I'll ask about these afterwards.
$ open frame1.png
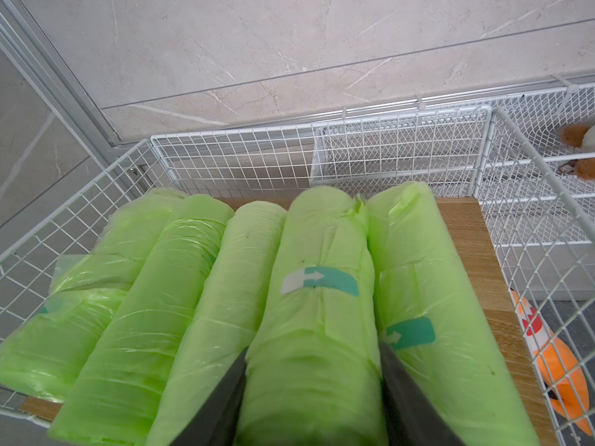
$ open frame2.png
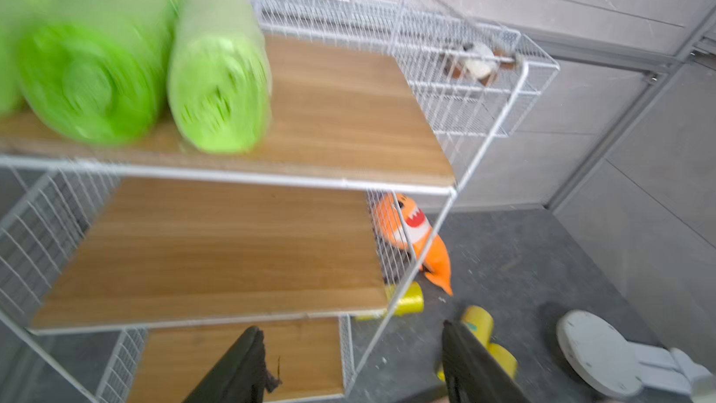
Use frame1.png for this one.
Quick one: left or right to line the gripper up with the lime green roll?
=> Right.
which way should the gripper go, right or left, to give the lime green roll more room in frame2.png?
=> Right.
